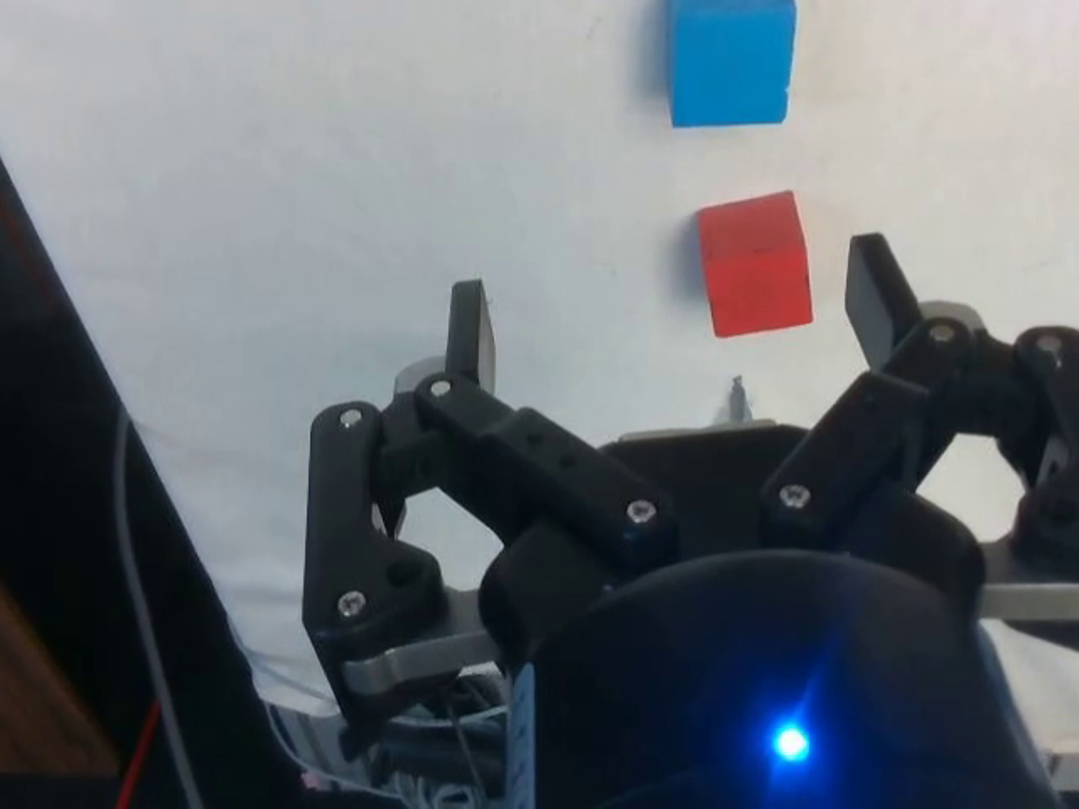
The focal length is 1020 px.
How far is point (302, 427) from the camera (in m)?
0.654
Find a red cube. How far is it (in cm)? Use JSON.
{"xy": [754, 260], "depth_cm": 49.2}
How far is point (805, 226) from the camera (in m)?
0.535
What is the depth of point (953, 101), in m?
0.486
